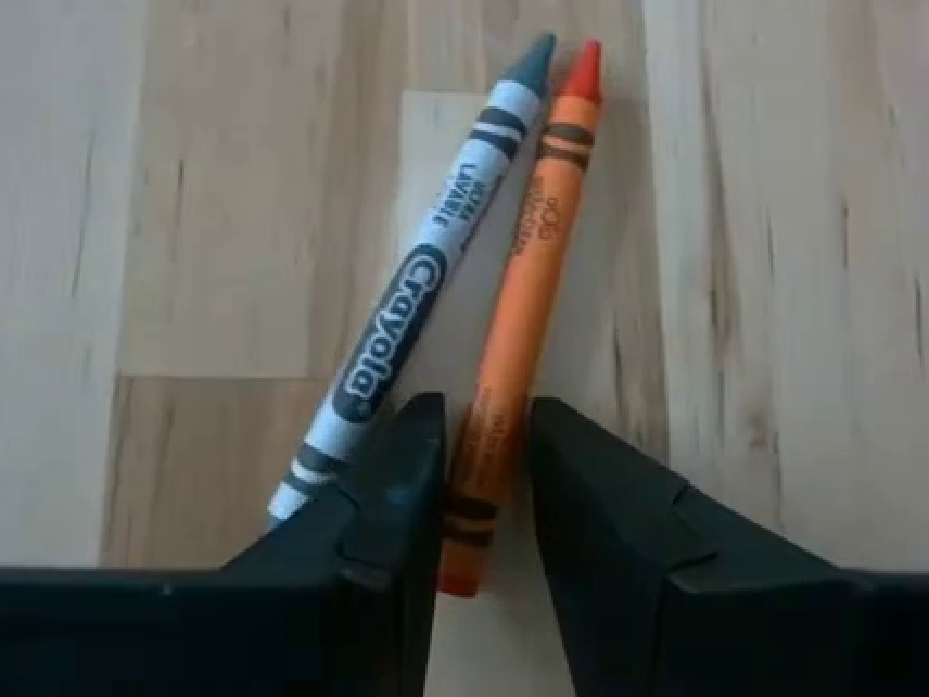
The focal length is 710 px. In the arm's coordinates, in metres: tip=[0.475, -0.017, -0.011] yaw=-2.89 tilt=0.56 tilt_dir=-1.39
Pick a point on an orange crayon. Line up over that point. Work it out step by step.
Orange crayon: at (530, 242)
Where the gripper would land: (493, 434)
Error right in the picture: about 0.005 m
Error up in the picture: about 0.029 m
Picture right, in the arm's axes = (cos(yaw), sin(yaw)) = (cos(-2.89), sin(-2.89)) = (-0.969, -0.249)
Picture up, in the arm's axes = (-sin(yaw), cos(yaw)) = (0.249, -0.969)
Move = error right * picture right + error up * picture up = 0.005 * (-0.969, -0.249) + 0.029 * (0.249, -0.969) = (0.002, -0.029) m
New position = tip + move = (0.475, -0.017) + (0.002, -0.029) = (0.477, -0.046) m
Length of the move = sqrt(0.002^2 + (-0.029)^2) = 0.029 m
Already lined up (within 0.02 m)? 0.029 >= 0.02, so no
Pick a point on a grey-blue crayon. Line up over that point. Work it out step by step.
Grey-blue crayon: at (413, 307)
Where the gripper would land: (493, 434)
Error right in the picture: about -0.012 m
Error up in the picture: about 0.019 m
Picture right, in the arm's axes = (cos(yaw), sin(yaw)) = (cos(-2.89), sin(-2.89)) = (-0.969, -0.249)
Picture up, in the arm's axes = (-sin(yaw), cos(yaw)) = (0.249, -0.969)
Move = error right * picture right + error up * picture up = -0.012 * (-0.969, -0.249) + 0.019 * (0.249, -0.969) = (0.016, -0.015) m
New position = tip + move = (0.475, -0.017) + (0.016, -0.015) = (0.491, -0.032) m
Length of the move = sqrt(0.016^2 + (-0.015)^2) = 0.022 m
Already lined up (within 0.02 m)? 0.022 >= 0.02, so no
